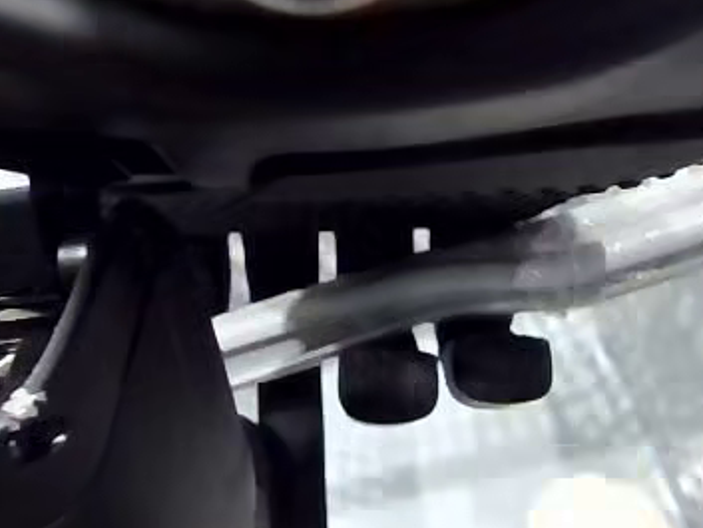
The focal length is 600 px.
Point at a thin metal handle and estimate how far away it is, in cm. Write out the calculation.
Pixel: (614, 258)
Edge pixels: (549, 213), (576, 305)
Size in pixels = √((576 − 549)² + (305 − 213)²) = 96 px
Actual size ≈ 1.6 cm
Depth = focal length × actual size ÷ size in pixels = 600 × 1.6 ÷ 96 = 10.0 cm
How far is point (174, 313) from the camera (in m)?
0.067
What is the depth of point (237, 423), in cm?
8.3
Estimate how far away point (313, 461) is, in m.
0.120
